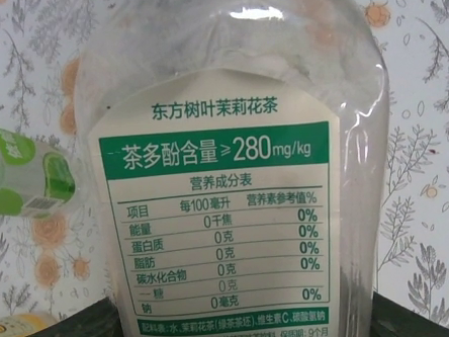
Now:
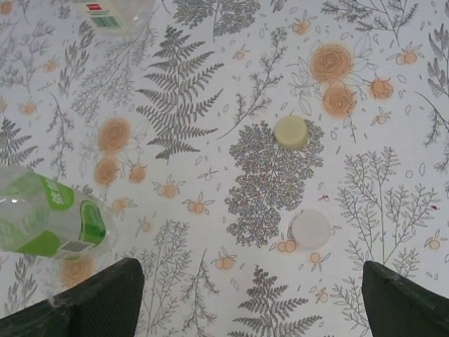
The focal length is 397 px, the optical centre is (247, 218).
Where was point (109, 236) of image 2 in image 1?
[80, 191]
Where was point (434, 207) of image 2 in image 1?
[432, 151]
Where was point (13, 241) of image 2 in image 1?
out of view
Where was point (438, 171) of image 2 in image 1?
[438, 110]
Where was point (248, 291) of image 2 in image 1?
hidden
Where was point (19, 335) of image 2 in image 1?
on the gripper
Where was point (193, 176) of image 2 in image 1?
hidden
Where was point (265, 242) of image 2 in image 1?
hidden
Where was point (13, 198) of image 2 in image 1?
out of view
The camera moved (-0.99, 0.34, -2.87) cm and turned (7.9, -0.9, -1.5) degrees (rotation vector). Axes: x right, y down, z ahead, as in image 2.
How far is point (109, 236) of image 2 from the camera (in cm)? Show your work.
In image 1: (80, 191)
Lens distortion: small
Without the rotation = (80, 191) rotated by (-7.9, 0.9, 1.5) degrees = (87, 242)
Shift in x = 87 − 109 = -22 px
Pixels from centre = 87 − 247 = -160 px
Depth = (focal length × move right − pixels from centre × move ahead) / shift = (397 × (-0.99) − (-160) × (-2.87)) / (-22) = (-393.03 − 459.2) / (-22) = -852.23 / (-22) = 38.7 cm
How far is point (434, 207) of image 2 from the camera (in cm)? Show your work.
In image 1: (432, 151)
Lens distortion: small
Without the rotation = (432, 151) rotated by (-7.9, 0.9, 1.5) degrees = (438, 211)
Shift in x = 438 − 434 = 4 px, too small to triangulate
Depth by eye ≈ 32.5 cm
